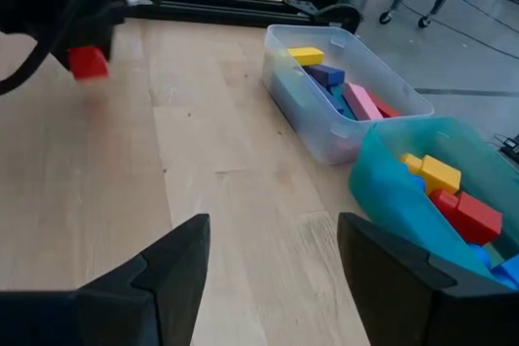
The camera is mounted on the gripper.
How far in the gripper's pointing direction does the yellow brick at 443,177 lie beyond the fingertips?
About 192 mm.
By how much, and which way, is the teal bin at 395,203 off to the side of the gripper?
116 mm to the right.
which way to nudge the arm for the yellow brick at 443,177, left or right
Right.
Advance the TCP 80 mm along its approach direction: would it remain short of the teal bin at 395,203? Return a boolean.
True
The yellow block at 307,56 — how far ahead of the fingertips along the approach axis?
About 332 mm.
Left of the end effector or right of it, where's the yellow block at 307,56?
Right.
